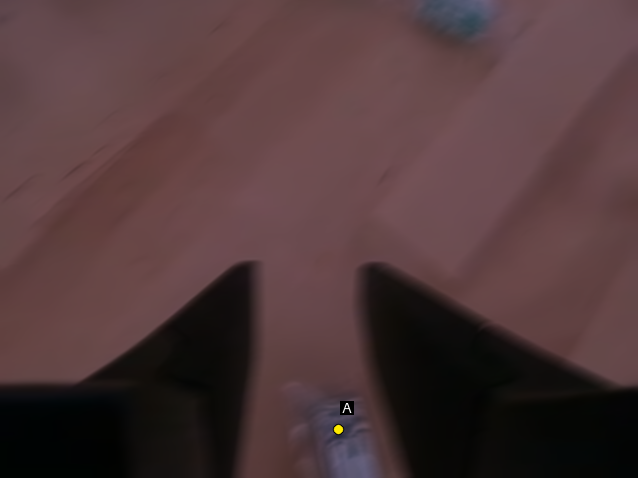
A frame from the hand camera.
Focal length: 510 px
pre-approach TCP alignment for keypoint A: 1 centimeter right, then 8 centimeters down
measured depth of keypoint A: 17 centimeters
